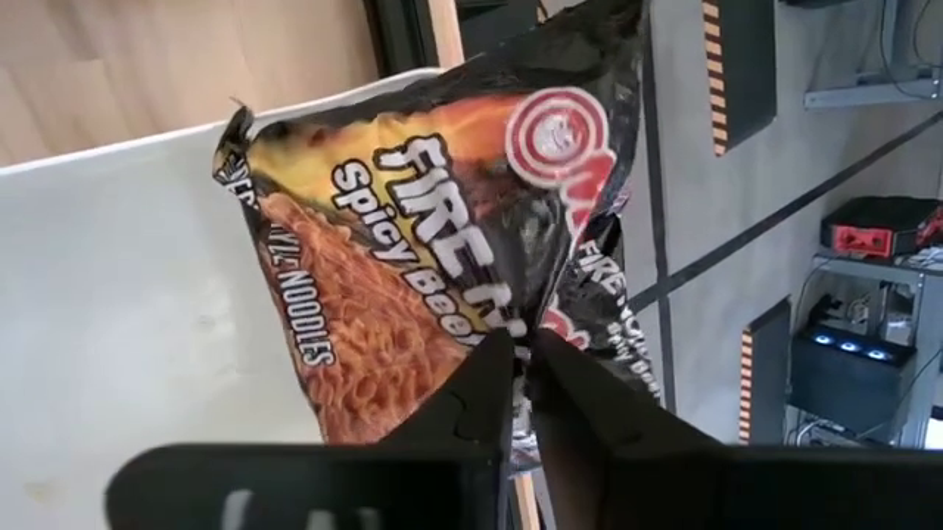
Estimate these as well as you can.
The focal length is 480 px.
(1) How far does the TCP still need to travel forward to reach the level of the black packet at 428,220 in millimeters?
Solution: around 7 mm
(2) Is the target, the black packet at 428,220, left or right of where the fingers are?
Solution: left
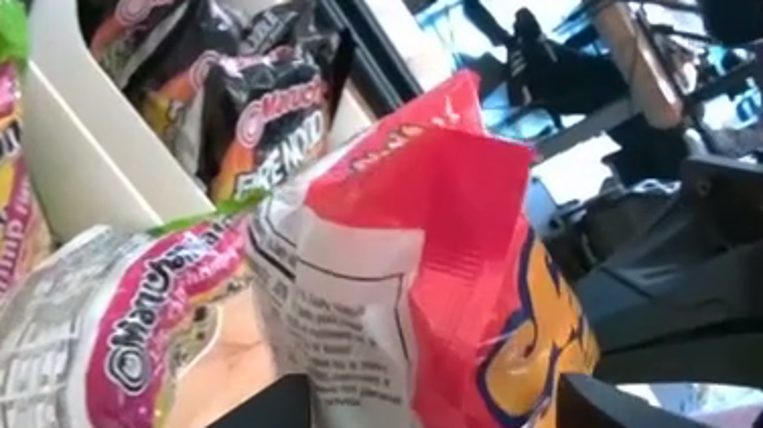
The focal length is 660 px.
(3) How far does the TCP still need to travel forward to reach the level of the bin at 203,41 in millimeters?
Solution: around 246 mm
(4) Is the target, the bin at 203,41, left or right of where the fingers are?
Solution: left
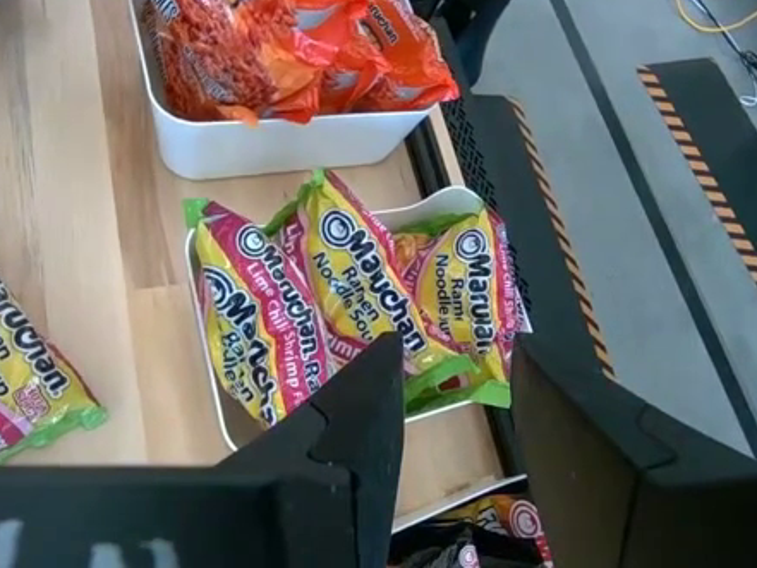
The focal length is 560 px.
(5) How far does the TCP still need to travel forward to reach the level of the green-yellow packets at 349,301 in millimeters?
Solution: around 197 mm
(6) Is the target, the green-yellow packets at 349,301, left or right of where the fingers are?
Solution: left
